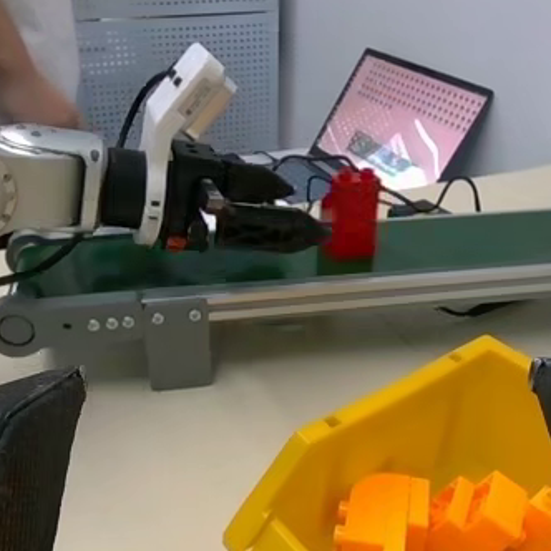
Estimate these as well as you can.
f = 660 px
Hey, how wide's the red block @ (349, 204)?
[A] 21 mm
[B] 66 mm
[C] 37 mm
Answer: [C]
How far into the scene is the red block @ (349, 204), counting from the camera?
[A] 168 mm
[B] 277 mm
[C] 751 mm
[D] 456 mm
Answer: [D]
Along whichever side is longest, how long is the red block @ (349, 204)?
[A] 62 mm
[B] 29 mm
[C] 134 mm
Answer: [A]
